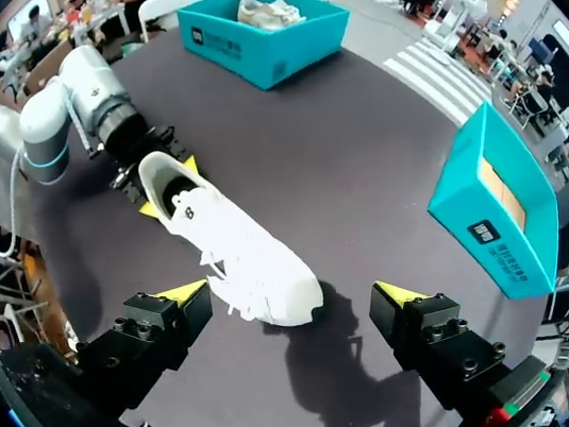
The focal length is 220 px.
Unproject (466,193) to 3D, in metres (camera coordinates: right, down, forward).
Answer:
(0.280, -0.027, 0.261)

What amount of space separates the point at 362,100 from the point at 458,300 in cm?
47.1

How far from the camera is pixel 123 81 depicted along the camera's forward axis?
444 mm

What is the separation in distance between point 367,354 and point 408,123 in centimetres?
47.8

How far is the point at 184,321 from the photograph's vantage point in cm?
7.7

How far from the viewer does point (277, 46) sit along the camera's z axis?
336 mm

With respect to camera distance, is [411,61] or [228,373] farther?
[411,61]

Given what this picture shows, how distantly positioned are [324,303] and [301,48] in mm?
499

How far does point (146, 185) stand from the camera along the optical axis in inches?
9.60

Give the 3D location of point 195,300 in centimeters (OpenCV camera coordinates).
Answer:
(-3.9, 3.8, 8.7)

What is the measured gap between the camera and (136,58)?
1.584 feet

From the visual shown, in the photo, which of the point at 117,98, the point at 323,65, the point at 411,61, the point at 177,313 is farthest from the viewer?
the point at 411,61

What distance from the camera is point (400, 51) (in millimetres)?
1913

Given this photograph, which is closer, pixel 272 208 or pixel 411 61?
pixel 272 208

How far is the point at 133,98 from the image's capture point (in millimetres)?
418

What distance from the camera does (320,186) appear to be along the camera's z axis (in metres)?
0.362

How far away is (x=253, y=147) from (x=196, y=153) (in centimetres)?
10.6

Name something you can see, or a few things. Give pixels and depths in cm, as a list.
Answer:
- shoe (229, 245): 23.3 cm
